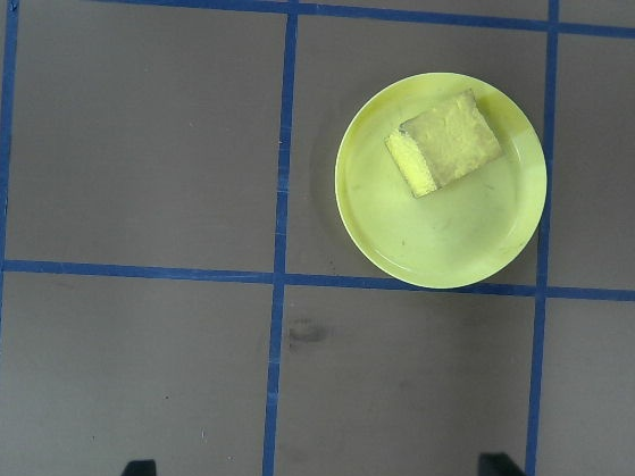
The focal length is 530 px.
Operator: For the rough yellow cube, is its width over 40 millimetres?
Robot: yes
Operator: For the round yellow plate, is its width over 90 millimetres?
Robot: yes
Operator: If I'm looking through this camera, how far away is the rough yellow cube, in millimetres? No need to be exact. Spell it out.
Robot: four hundred nine millimetres
Operator: From this vantage point, how far off is the round yellow plate, in millimetres? No need to be exact. Spell it out.
Robot: four hundred sixty-six millimetres
